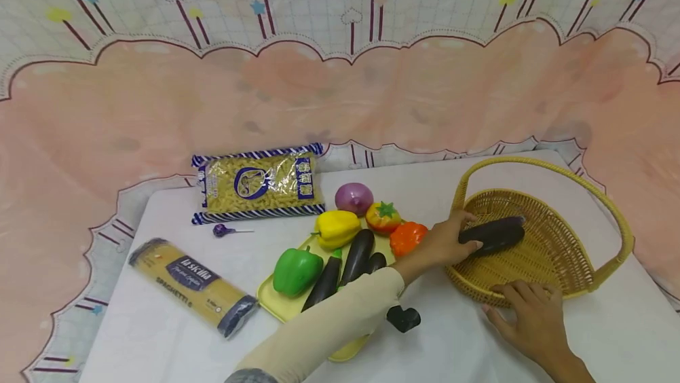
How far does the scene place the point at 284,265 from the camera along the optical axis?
585 millimetres

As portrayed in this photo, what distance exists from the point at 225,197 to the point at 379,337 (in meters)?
0.433

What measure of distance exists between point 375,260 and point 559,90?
54.2 cm

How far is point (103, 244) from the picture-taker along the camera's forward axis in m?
0.684

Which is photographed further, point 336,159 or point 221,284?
point 336,159

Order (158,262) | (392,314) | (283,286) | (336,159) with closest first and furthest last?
(392,314) → (283,286) → (158,262) → (336,159)

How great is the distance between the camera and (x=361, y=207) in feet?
2.200

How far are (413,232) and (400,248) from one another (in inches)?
1.67

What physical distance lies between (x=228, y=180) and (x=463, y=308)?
54.1cm

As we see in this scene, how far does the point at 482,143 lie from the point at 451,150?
0.076 meters

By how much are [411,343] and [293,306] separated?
218 millimetres

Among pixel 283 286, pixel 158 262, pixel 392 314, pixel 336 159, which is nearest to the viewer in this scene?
pixel 392 314

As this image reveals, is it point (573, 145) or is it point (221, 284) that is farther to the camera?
point (573, 145)

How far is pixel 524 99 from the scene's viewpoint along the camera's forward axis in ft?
2.081

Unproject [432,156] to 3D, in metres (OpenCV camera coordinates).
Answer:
(0.227, -0.094, 0.775)

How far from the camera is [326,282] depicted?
0.589m

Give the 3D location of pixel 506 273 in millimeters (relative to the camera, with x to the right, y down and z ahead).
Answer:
(310, 170, 576)

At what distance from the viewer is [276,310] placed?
0.599 m

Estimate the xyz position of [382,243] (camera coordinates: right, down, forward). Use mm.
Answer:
(87, 118, 658)

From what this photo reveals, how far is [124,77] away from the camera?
1.783 feet

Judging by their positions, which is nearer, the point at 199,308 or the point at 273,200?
the point at 199,308

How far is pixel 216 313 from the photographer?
0.578 metres

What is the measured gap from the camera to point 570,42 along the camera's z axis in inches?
21.03
